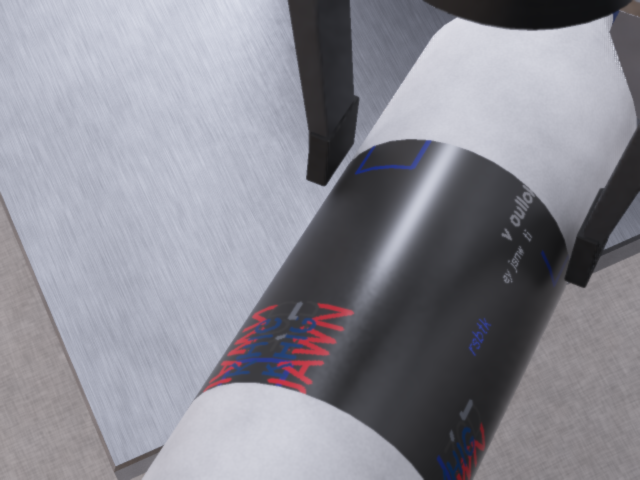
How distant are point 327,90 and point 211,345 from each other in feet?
1.003

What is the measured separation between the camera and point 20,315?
146.2 cm

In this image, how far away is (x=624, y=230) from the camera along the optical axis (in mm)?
819

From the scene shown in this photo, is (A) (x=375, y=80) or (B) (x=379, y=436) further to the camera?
(A) (x=375, y=80)

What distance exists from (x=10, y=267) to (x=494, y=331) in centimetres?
105.2

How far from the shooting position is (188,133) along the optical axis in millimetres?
840

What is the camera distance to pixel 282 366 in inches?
17.96

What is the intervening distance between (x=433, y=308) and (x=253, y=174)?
36.8cm

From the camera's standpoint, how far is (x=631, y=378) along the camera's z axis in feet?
4.720

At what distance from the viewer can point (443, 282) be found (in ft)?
1.579

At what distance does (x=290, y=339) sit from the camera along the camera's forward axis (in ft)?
1.523

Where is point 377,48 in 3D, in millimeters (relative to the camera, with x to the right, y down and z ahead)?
(32, -106, 859)

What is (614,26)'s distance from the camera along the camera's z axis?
0.788m

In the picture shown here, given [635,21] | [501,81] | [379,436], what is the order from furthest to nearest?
[635,21] → [501,81] → [379,436]

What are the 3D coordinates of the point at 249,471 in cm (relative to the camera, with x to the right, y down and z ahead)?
(-1.9, 6.4, 42.9)

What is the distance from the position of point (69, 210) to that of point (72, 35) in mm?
105

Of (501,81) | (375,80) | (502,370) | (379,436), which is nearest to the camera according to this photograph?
(379,436)

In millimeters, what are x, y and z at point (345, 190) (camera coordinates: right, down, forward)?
(9, -17, 520)

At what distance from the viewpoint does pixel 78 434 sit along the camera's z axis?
142.0 cm

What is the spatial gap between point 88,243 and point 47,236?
2.2cm

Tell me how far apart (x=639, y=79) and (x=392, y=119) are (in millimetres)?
305

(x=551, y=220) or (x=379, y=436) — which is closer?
(x=379, y=436)
